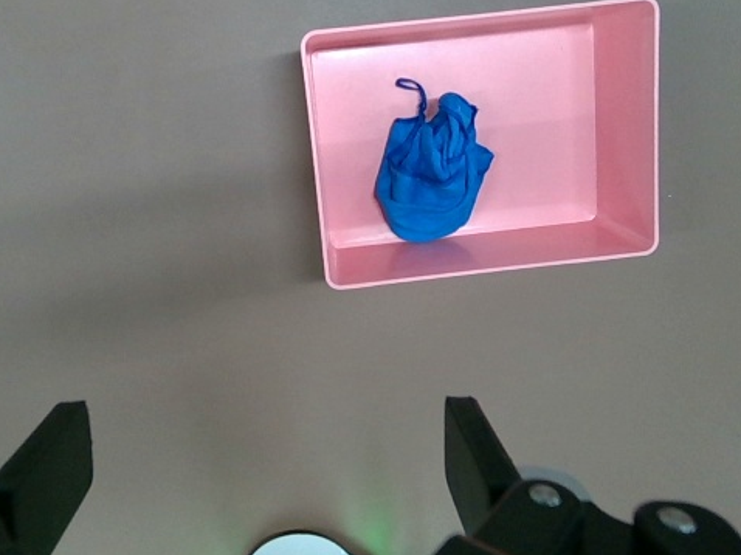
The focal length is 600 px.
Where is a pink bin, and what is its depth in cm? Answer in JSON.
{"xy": [616, 127], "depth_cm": 61.1}
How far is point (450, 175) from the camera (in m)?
0.632
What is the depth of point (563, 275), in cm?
67.4
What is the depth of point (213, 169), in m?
0.647
